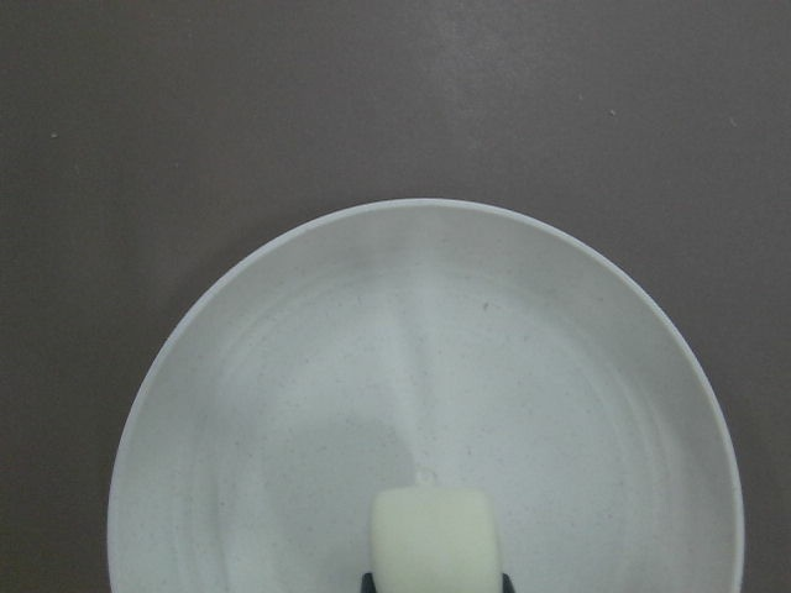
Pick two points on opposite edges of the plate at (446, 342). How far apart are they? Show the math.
True size ~ 18.6 cm
Edges: (137, 395), (713, 395)
Size in pixels = 713 - 137 = 576 px
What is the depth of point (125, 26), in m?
0.231
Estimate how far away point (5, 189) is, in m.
0.215
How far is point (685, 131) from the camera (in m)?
0.237
